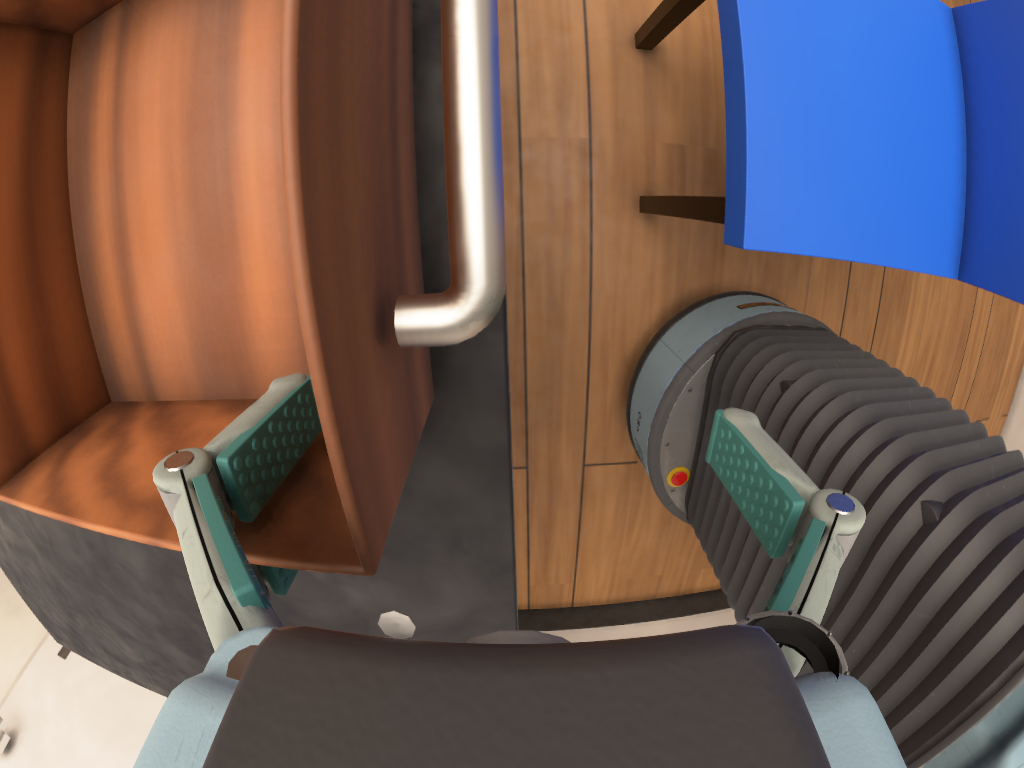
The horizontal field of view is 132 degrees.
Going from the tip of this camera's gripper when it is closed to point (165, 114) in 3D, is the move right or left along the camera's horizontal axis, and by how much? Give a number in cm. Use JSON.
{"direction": "left", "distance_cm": 13.9}

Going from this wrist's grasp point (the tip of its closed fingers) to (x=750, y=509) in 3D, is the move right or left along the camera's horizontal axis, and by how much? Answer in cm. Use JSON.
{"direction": "right", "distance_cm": 6.0}

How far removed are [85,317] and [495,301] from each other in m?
0.21

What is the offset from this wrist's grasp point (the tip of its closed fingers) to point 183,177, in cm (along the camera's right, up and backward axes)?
(-12.9, 9.6, 0.6)

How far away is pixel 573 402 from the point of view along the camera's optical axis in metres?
1.01

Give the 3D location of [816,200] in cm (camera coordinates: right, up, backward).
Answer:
(34.1, 20.6, -38.7)

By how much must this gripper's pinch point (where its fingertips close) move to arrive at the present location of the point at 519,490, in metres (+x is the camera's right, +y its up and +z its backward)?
(0.017, -0.255, -0.980)

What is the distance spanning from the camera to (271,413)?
0.10m

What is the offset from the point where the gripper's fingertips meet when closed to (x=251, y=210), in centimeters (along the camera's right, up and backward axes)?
(-9.6, 7.9, -0.2)

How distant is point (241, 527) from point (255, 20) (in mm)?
170

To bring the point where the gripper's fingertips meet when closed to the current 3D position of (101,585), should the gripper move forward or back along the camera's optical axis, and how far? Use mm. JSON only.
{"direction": "forward", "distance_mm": 106}

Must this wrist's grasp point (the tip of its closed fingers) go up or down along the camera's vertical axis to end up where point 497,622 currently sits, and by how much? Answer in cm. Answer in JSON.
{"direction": "down", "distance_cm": 11.7}

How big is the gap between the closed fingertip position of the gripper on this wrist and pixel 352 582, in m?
0.15

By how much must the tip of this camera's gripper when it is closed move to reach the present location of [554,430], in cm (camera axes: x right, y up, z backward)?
(9.8, -9.3, -91.1)

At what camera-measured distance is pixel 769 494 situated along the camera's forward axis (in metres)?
0.09

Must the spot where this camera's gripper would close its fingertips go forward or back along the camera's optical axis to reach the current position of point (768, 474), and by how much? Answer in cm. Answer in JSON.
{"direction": "back", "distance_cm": 3.7}

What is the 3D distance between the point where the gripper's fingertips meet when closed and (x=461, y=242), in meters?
0.07

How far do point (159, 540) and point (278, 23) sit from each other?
17.0cm

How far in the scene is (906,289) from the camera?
2.921 feet

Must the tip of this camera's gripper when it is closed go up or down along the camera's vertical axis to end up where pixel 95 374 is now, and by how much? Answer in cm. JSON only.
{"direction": "up", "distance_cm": 2.1}
